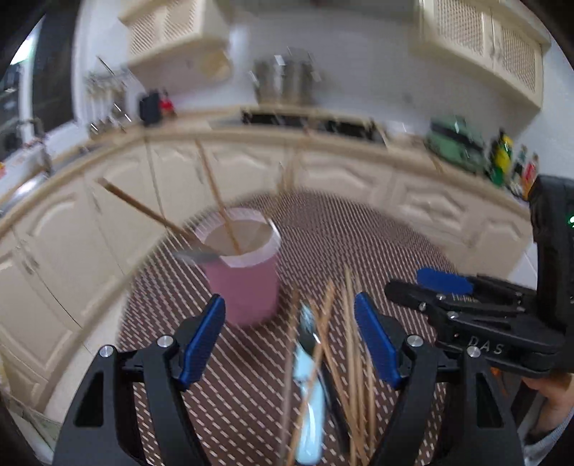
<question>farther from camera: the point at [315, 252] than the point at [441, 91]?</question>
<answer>no</answer>
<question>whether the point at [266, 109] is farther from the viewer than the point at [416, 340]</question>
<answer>yes</answer>
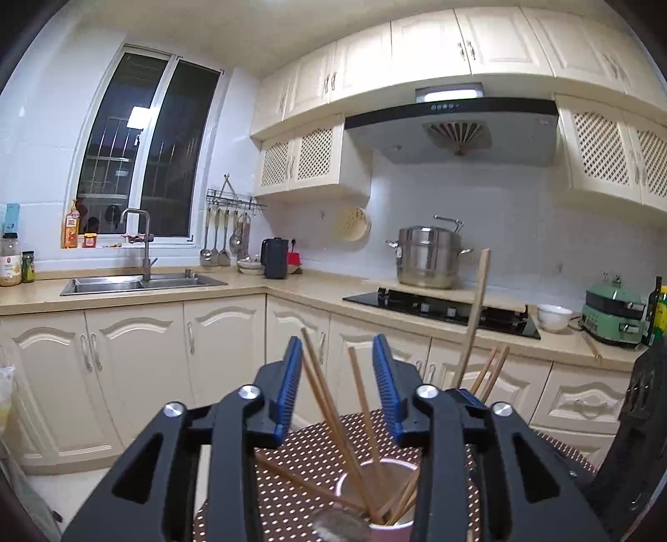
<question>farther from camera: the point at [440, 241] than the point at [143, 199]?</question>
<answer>no</answer>
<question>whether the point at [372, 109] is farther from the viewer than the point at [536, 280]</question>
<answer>yes</answer>
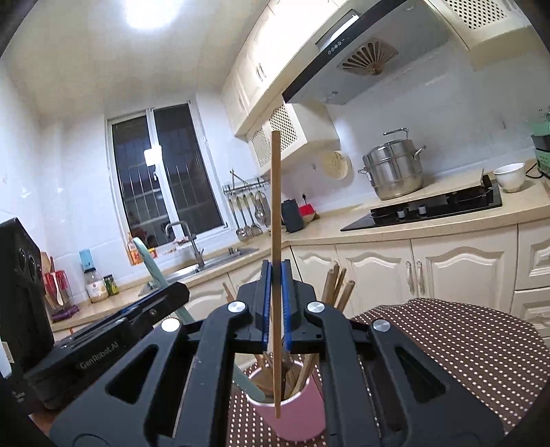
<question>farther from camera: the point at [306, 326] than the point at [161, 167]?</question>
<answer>no</answer>
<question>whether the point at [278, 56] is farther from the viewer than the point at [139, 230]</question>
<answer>no</answer>
